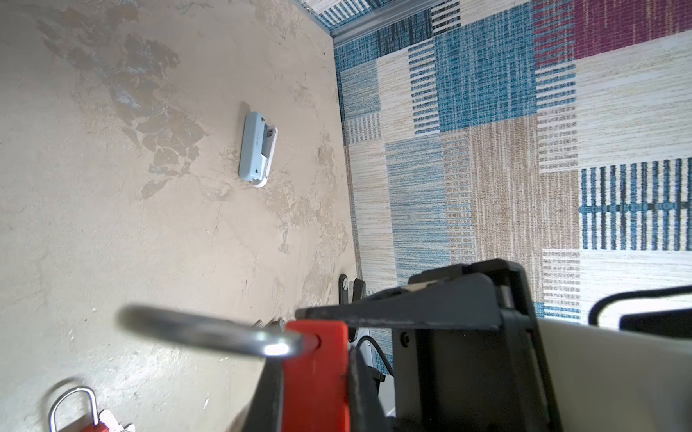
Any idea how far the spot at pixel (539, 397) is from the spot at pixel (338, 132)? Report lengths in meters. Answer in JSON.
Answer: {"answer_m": 0.673}
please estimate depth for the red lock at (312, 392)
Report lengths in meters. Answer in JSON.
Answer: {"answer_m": 0.076}
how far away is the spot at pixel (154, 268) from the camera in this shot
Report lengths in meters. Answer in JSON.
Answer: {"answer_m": 0.273}
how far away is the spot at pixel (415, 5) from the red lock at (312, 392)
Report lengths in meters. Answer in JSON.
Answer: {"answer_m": 0.807}
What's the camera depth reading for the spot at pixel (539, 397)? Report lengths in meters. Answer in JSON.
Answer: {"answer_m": 0.111}
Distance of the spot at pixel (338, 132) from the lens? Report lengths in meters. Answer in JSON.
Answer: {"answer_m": 0.715}
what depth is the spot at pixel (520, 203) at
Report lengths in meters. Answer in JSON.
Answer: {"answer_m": 0.644}
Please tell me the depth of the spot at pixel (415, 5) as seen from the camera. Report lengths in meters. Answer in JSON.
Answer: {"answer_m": 0.657}
